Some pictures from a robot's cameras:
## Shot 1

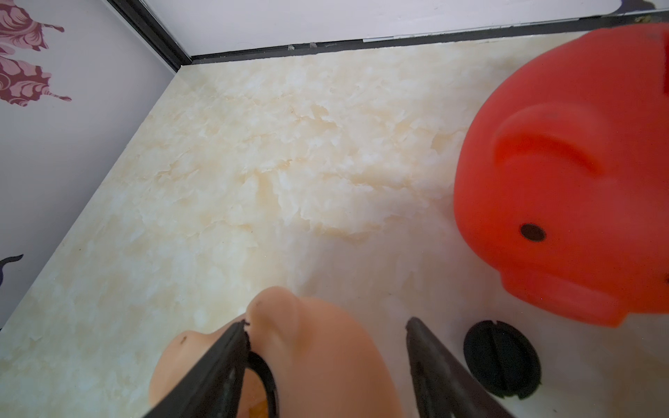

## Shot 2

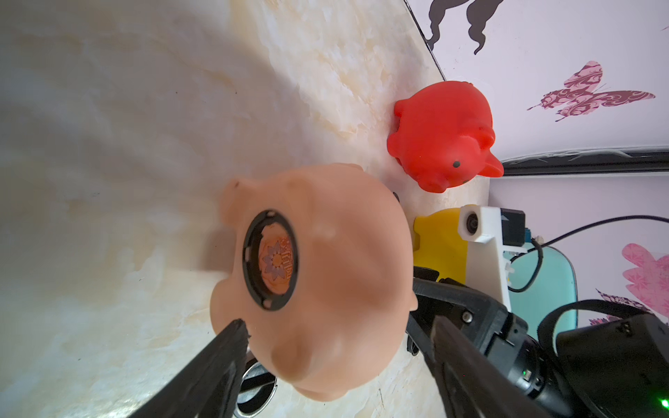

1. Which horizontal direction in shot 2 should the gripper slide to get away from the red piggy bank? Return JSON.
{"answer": "left"}
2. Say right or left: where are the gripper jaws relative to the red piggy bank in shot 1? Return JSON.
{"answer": "left"}
